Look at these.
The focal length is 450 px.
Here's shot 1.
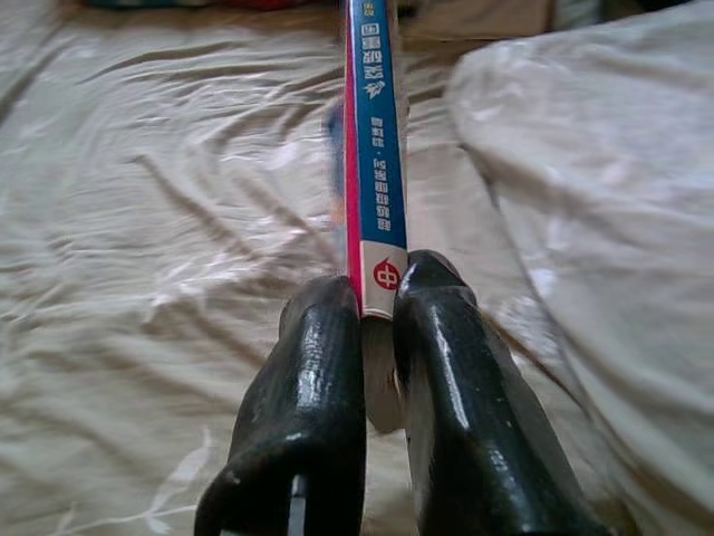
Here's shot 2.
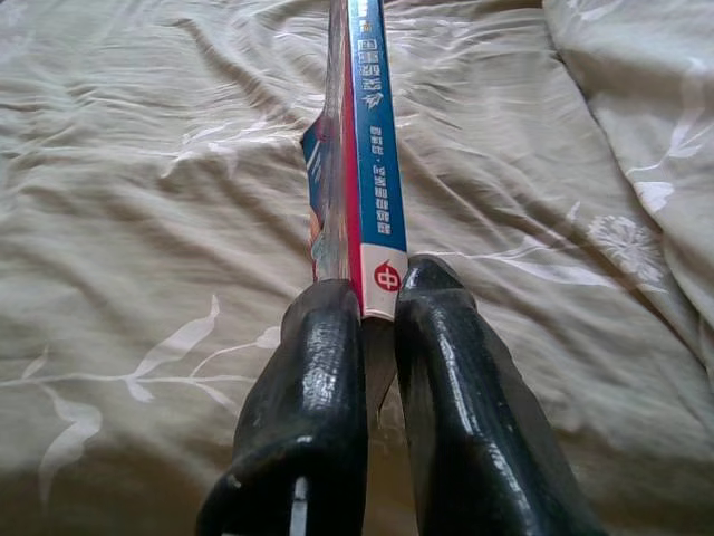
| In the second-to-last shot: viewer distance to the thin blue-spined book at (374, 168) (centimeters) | 10.7 |
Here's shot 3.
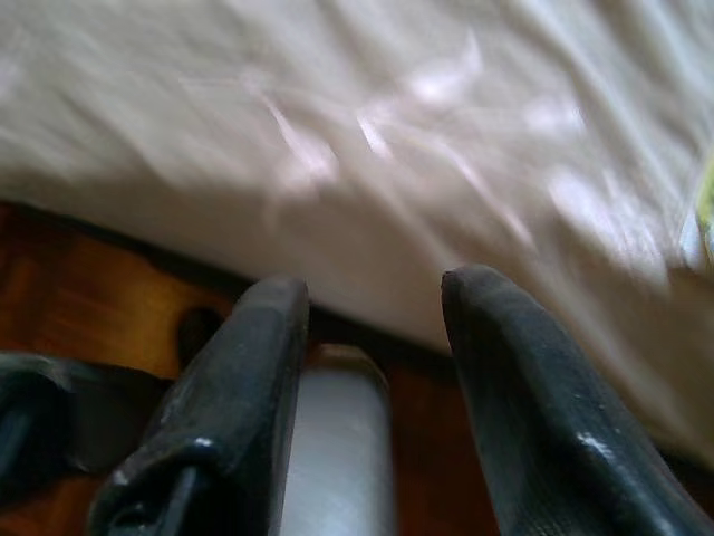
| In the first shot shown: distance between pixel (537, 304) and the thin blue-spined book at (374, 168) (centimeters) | 34.5 |
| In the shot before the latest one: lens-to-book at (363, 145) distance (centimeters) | 11.3 |
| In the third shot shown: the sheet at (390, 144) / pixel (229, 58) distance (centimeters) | 9.9 |
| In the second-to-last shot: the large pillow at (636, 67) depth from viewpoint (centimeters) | 36.2 |
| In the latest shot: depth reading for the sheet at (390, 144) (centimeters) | 22.9 |
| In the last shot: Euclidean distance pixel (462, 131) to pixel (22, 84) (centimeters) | 24.5 |
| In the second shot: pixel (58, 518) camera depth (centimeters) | 25.4 |
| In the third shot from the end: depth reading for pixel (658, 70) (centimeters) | 46.0 |
